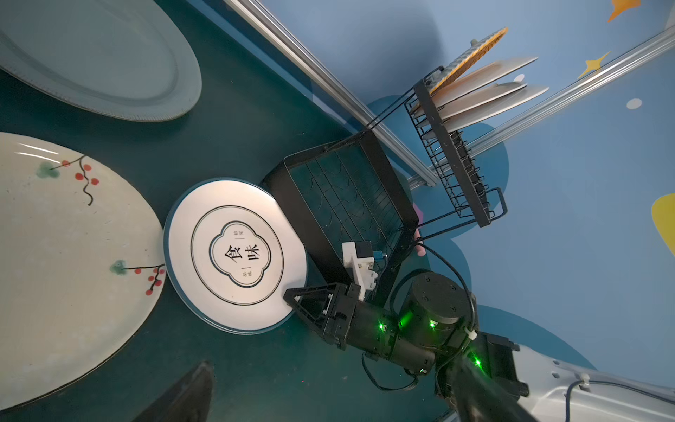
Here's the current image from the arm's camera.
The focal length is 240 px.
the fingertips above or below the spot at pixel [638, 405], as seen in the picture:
above
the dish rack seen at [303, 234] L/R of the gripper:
left
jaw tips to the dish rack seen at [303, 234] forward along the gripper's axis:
27.6 centimetres
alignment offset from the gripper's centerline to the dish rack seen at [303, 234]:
4.2 centimetres to the left, 8.4 centimetres down
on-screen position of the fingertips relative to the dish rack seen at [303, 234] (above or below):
below
